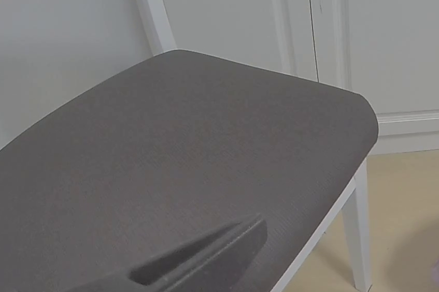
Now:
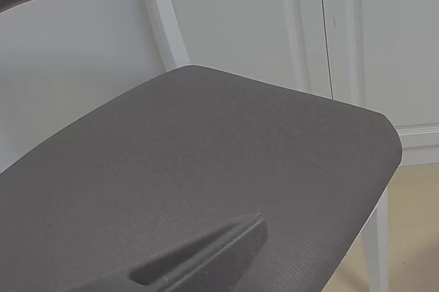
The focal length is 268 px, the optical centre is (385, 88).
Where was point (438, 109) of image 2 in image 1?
[424, 97]
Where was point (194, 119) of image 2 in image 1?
[179, 100]
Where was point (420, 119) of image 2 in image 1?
[405, 107]
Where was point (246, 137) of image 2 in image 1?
[228, 116]
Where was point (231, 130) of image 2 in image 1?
[214, 109]
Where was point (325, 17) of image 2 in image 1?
[312, 3]
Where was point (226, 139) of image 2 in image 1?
[208, 118]
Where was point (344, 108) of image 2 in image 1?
[324, 89]
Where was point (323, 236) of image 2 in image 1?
[296, 207]
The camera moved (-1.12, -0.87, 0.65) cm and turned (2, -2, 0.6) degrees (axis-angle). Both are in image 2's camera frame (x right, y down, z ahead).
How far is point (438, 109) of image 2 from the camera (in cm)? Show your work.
In image 1: (424, 97)
Lens distortion: small
Without the rotation = (424, 97) rotated by (-2, 2, -0.6) degrees = (434, 106)
Shift in x = 434 - 438 = -4 px, too small to triangulate
Estimated depth ≈ 66.9 cm
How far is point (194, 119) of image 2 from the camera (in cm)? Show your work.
In image 1: (179, 100)
Lens distortion: too large to triangulate
Estimated depth ≈ 22.8 cm
